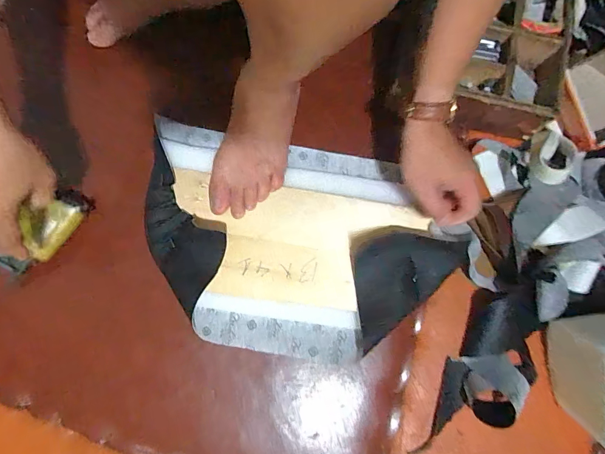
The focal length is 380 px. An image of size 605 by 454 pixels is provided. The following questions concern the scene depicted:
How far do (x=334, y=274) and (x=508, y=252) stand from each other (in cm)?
23.9

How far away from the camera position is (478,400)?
490 mm

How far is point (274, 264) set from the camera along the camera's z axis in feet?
1.66

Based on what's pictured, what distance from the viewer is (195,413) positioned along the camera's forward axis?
0.49 m

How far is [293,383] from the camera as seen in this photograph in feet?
1.63

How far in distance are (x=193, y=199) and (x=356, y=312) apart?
272 millimetres

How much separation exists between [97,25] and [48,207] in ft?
0.94

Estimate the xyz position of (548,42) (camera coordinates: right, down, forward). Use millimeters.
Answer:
(343, -258, 526)

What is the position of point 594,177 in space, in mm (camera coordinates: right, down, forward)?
(418, -71, 538)

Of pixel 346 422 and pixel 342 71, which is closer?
pixel 346 422

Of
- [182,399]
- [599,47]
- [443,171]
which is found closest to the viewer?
[443,171]

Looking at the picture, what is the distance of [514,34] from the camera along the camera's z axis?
51.2cm

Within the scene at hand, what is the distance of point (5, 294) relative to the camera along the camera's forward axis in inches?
21.20

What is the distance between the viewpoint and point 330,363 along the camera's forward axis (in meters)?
0.49

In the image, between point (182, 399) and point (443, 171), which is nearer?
point (443, 171)

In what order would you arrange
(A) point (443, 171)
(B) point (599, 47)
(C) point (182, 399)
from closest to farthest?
(A) point (443, 171), (C) point (182, 399), (B) point (599, 47)

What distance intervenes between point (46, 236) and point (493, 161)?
2.064 ft

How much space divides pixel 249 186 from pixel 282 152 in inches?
2.58

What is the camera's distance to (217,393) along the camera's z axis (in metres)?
0.50

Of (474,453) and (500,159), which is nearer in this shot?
(474,453)

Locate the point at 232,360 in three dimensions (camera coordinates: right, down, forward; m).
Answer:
(-0.095, 0.181, 0.511)

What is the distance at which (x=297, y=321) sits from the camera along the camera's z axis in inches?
19.86

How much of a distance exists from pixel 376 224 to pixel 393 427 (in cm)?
27.3
